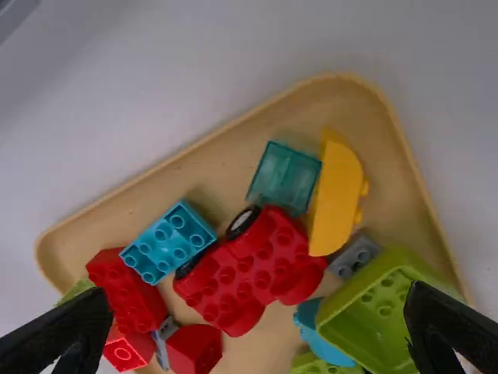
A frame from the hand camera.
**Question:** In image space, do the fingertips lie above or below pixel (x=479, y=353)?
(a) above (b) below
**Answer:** (a) above

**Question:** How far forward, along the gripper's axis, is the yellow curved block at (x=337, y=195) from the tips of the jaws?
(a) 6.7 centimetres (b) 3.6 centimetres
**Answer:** (a) 6.7 centimetres

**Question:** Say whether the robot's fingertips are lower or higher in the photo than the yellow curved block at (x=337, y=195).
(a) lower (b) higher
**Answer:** (a) lower

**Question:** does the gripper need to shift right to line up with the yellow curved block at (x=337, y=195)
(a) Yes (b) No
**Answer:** (a) Yes

